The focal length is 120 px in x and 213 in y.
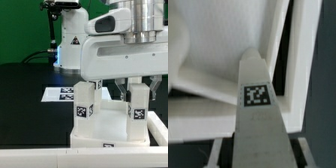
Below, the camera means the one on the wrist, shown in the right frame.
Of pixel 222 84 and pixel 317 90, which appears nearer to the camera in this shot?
pixel 222 84

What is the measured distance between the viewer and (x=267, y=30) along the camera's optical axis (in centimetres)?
16.6

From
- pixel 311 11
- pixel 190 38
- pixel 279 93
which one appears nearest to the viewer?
pixel 311 11

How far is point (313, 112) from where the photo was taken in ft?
0.681

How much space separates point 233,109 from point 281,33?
0.296 ft

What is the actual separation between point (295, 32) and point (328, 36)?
0.200 feet

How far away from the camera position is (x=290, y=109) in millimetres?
171

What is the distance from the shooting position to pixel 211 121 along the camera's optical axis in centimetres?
16.5

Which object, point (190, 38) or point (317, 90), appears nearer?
point (190, 38)

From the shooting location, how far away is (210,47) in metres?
0.166

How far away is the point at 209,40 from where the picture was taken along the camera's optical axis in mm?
164

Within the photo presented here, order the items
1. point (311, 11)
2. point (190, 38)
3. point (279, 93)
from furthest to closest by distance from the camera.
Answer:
1. point (279, 93)
2. point (190, 38)
3. point (311, 11)

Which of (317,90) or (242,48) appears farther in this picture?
(317,90)

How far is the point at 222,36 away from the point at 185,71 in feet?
0.196

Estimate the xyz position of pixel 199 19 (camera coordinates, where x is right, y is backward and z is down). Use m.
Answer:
(-0.069, -0.157, -0.047)

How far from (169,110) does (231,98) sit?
8.5cm

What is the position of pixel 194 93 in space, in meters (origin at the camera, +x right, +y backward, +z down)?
(-0.088, -0.184, 0.008)

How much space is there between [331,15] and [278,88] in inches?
3.77

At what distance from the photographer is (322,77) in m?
0.192

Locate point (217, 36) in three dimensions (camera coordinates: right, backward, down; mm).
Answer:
(-47, -163, -37)

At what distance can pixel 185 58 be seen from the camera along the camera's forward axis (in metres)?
0.168

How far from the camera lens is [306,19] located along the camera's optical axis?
0.141m

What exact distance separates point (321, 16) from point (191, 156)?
0.804 feet
